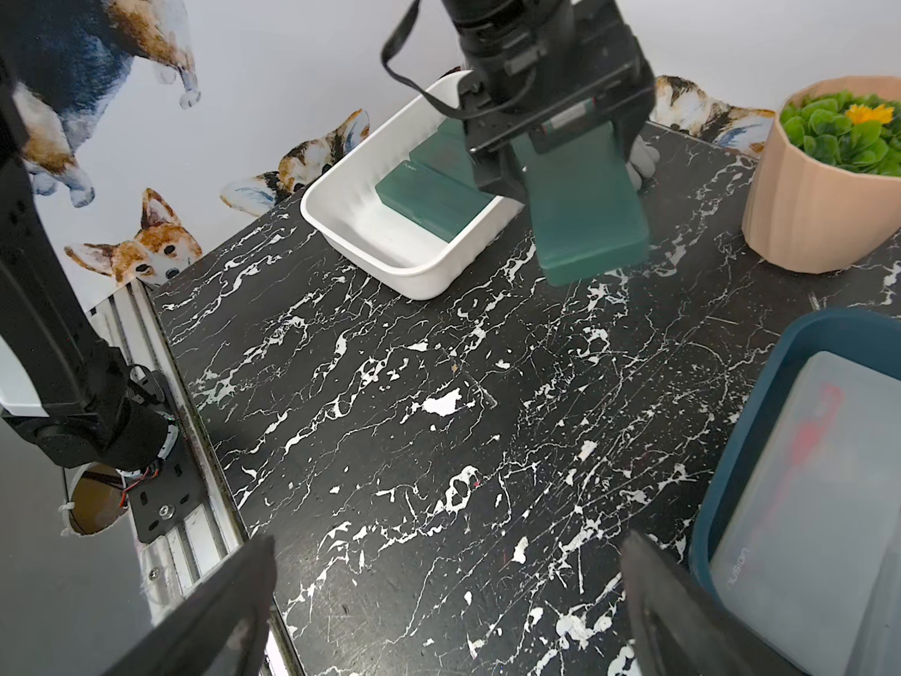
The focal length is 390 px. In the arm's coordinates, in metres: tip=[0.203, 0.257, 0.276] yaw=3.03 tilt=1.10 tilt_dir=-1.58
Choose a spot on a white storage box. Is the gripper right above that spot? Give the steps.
White storage box: pixel (425, 272)
Where the gripper would land: (520, 610)
Gap right in the image ~ -0.070 m
Gap up in the image ~ 0.278 m
Image right, in the arm's axes = (cos(yaw), sin(yaw)) = (cos(3.03), sin(3.03)) = (-0.994, 0.111)
Image up, in the arm's axes = (-sin(yaw), cos(yaw)) = (-0.111, -0.994)
Move = gap right * image right + gap up * image up = -0.070 * (-0.994, 0.111) + 0.278 * (-0.111, -0.994) = (0.039, -0.284) m
Goal = tip + move = (0.203, 0.257) + (0.039, -0.284) = (0.242, -0.027) m
Distance to move = sqrt(0.039**2 + (-0.284)**2) = 0.287 m
Lined up (within 0.02 m)? 0.287 >= 0.02, so no
